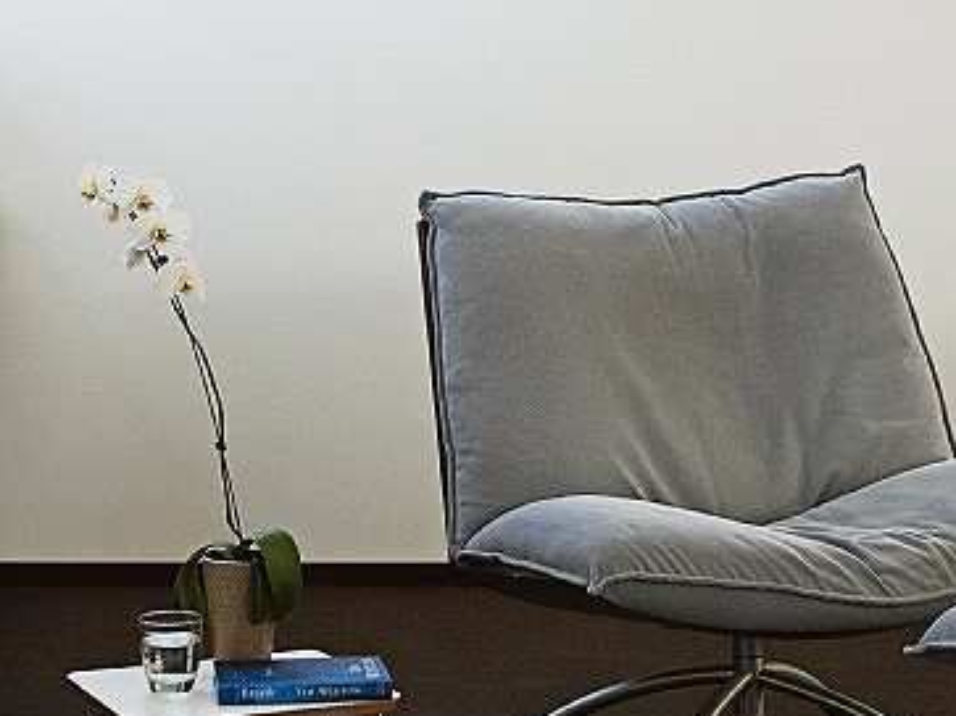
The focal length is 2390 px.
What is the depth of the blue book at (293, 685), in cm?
304.1
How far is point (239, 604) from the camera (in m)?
3.145
